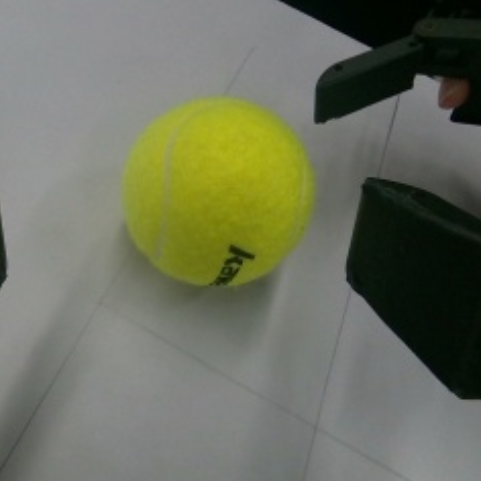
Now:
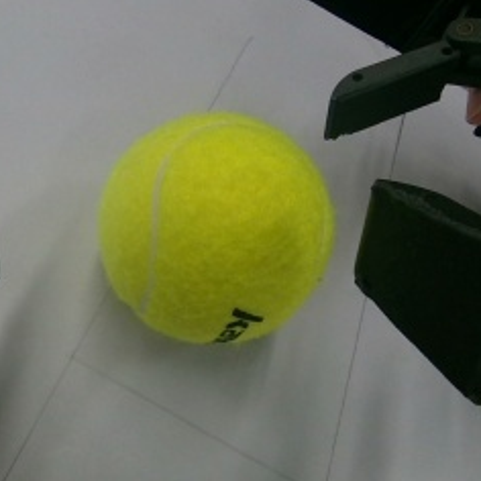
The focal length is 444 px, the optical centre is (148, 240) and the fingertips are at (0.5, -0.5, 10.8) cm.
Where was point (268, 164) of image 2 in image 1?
[254, 131]
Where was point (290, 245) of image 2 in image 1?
[273, 193]
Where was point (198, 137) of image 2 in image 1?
[200, 112]
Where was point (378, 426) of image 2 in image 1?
[367, 369]
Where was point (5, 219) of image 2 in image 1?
[43, 194]
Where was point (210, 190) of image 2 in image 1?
[209, 150]
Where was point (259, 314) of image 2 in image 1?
[251, 249]
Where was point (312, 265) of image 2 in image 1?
[293, 212]
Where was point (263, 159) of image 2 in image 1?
[251, 128]
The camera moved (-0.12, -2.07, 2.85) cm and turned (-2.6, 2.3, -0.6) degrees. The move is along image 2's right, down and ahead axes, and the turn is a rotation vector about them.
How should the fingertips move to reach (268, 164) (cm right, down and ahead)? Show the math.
Same point in image 1: (254, 131)
Lens distortion: small
With the camera's turn undone = (254, 131) rotated by (2.6, -2.3, 0.6) degrees = (238, 111)
Disparity in y = 111 − 164 = -53 px
Pixels from centre = 111 − 240 = -129 px
Depth = (focal length × move down − pixels from centre × move ahead) / disparity = (444 × (-2.07) − (-129) × 2.85) / (-53) = (-919.08 − (-367.65)) / (-53) = -551.43 / (-53) = 10.4 cm
Right of the camera = (x − centre x) × depth / focal length = (268 − 148) × 10.4 / 444 = 2.8 cm
Down from the camera = (y − centre y) × depth / focal length = (164 − 240) × 10.4 / 444 = -1.8 cm
Offset = (right, down, depth) − fingertips = (2.8, -1.8, 10.4) − (0.5, -0.5, 10.8) = (2.3, -1.3, -0.4) cm
Would the fingertips close on that exact spot? maybe
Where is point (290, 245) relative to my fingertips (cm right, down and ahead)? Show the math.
Same point in image 1: (273, 193)
Lens distortion: small
With the camera's turn undone = (273, 193) rotated by (2.6, -2.3, 0.6) degrees = (255, 174)
Disparity in y = 174 − 245 = -71 px
Pixels from centre = 174 − 240 = -66 px
Depth = (focal length × move down − pixels from centre × move ahead) / disparity = (444 × (-2.07) − (-66) × 2.85) / (-71) = (-919.08 − (-188.1)) / (-71) = -730.98 / (-71) = 10.3 cm
Right of the camera = (x − centre x) × depth / focal length = (290 − 148) × 10.3 / 444 = 3.3 cm
Down from the camera = (y − centre y) × depth / focal length = (245 − 240) × 10.3 / 444 = 0.1 cm
Offset = (right, down, depth) − fingertips = (3.3, 0.1, 10.3) − (0.5, -0.5, 10.8) = (2.8, 0.6, -0.5) cm
Would the fingertips close on that exact spot? maybe
